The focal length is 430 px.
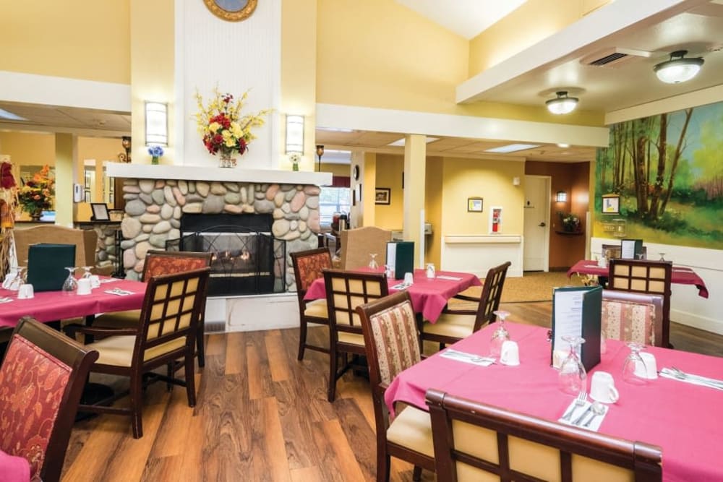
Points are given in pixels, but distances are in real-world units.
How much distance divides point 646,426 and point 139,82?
4.99 m

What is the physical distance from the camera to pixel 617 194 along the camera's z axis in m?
6.32

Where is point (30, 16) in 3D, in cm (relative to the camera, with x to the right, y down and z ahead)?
(-339, -231, 444)

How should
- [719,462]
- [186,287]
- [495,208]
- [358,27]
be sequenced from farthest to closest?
[495,208]
[358,27]
[186,287]
[719,462]

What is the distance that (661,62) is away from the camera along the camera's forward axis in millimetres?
4250

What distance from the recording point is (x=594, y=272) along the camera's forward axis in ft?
15.0

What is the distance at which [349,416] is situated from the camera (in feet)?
9.30

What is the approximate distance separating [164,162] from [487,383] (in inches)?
166

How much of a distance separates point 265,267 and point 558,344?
3.88 metres

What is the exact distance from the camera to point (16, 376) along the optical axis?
1.29 metres

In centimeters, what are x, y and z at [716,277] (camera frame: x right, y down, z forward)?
(411, 42, 501)

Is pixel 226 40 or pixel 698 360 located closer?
pixel 698 360

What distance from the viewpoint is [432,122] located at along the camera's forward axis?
577 centimetres

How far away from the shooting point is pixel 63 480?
82.1 inches

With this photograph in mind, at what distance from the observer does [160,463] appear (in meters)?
2.26

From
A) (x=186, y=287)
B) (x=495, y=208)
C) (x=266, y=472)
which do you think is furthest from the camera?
(x=495, y=208)

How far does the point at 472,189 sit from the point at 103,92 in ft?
20.7

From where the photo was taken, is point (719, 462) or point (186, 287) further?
point (186, 287)

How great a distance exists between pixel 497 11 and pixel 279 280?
416cm

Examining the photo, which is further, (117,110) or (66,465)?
(117,110)

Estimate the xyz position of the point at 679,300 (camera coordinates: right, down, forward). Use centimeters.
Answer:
(404, 76, 549)

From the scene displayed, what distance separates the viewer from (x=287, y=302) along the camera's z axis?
4.92 meters

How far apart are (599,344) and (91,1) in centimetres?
564
